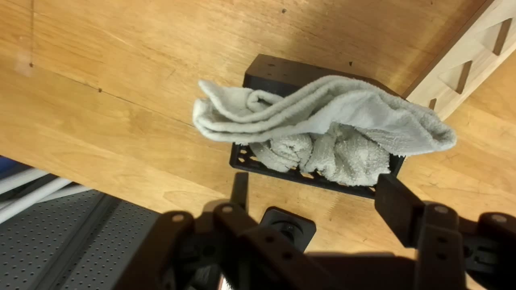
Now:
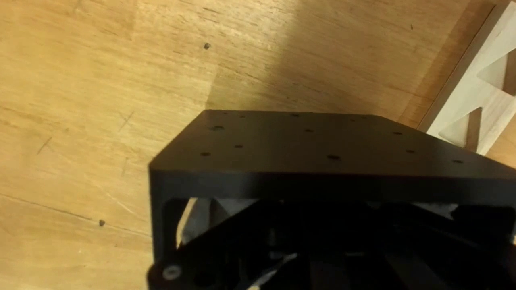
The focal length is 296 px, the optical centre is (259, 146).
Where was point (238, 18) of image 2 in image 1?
out of view
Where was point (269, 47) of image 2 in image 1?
[327, 13]
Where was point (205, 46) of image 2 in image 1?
[283, 11]
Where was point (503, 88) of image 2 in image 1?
[493, 49]
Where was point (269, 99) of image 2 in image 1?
[322, 51]
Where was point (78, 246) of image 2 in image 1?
[185, 144]
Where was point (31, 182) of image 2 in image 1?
[159, 99]
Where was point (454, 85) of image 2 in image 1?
[455, 47]
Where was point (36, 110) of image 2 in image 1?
[167, 50]
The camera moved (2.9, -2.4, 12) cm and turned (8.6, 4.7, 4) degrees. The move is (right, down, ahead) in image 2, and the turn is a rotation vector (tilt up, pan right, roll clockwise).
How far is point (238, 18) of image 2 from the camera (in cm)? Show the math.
In image 1: out of view, so can't triangulate
Depth by eye ≈ 21.1 cm
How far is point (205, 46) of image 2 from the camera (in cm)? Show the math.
In image 1: (283, 11)
Lens distortion: small
Corrected for the turn = (283, 11) rotated by (-8.6, -4.7, -4) degrees = (251, 61)
Shift in x = 251 - 205 = 46 px
Pixels from centre = 251 - 259 = -8 px
Depth = (focal length · move right - pixels from centre · move ahead) / shift = (296 · 2.9 - (-8) · 12) / 46 = (858.4 - (-96)) / 46 = 954.4 / 46 = 20.7 cm
